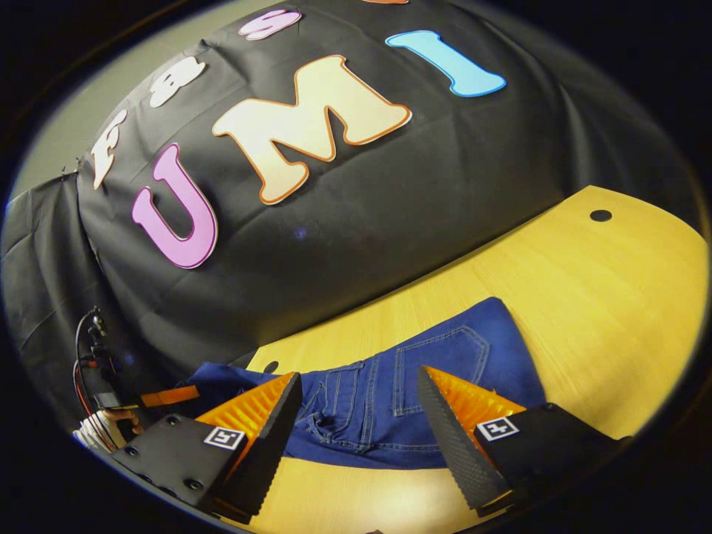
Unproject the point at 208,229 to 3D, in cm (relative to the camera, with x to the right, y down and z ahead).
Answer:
(-35.1, -10.4, 48.1)

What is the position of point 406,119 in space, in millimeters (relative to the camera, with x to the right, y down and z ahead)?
(102, -343, 390)

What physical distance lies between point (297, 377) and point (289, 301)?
1.586ft

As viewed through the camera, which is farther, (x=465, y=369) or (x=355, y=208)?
(x=355, y=208)

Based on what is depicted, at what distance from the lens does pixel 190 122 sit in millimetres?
361

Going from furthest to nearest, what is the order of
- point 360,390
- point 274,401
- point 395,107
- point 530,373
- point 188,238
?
1. point 188,238
2. point 395,107
3. point 360,390
4. point 530,373
5. point 274,401

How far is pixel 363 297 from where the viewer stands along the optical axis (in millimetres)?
591

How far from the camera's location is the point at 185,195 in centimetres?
43.4

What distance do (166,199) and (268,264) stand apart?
352 mm

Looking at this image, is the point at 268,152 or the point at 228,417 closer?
the point at 228,417

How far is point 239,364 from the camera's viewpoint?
731 millimetres

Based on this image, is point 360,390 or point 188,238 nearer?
point 360,390

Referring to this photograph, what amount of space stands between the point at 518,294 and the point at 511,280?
0.045 metres

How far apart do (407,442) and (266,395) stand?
19.0 centimetres

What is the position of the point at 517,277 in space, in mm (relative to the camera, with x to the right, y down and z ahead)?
(296, 19, 361)

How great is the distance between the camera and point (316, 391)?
1.204 ft

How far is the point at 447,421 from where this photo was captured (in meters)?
0.077

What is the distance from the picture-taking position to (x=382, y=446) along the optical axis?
0.194 m

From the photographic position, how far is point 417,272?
1.833 feet

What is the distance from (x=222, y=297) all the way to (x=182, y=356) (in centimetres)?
46.8

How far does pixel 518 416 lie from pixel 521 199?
0.587 metres

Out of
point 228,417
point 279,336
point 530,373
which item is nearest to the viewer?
point 228,417

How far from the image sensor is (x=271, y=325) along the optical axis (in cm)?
64.1
